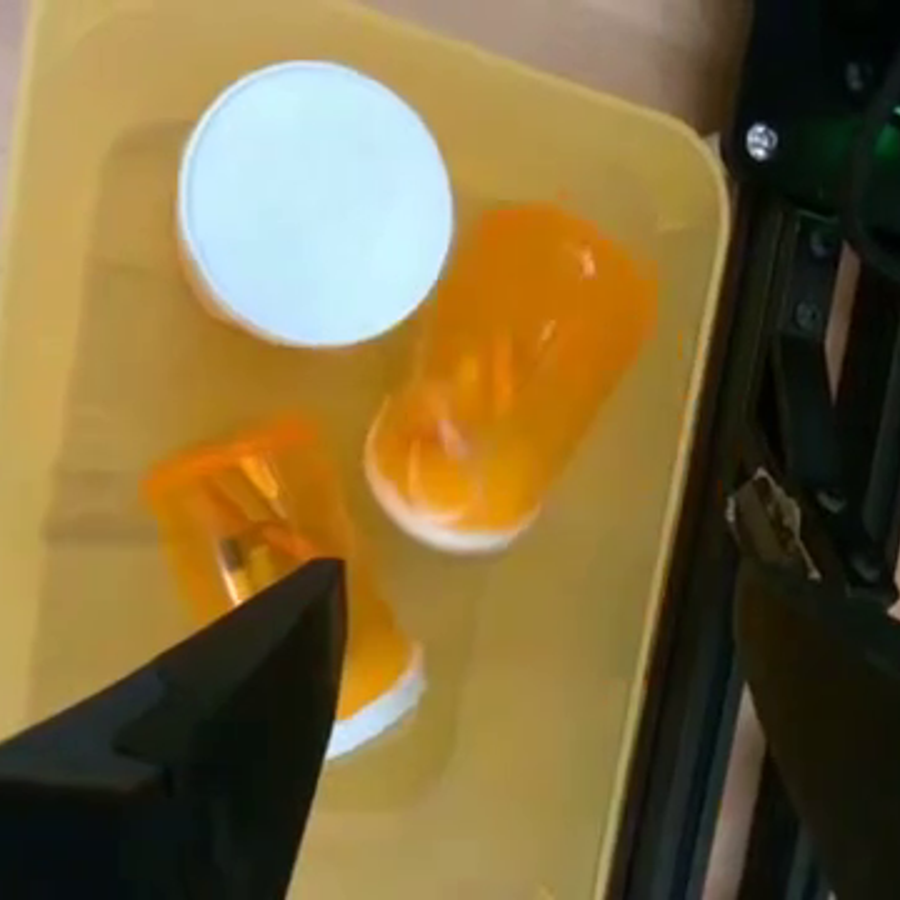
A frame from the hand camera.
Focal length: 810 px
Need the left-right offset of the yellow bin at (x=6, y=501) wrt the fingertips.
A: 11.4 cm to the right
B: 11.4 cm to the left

B

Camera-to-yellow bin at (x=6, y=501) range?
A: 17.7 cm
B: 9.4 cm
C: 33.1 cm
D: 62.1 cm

A

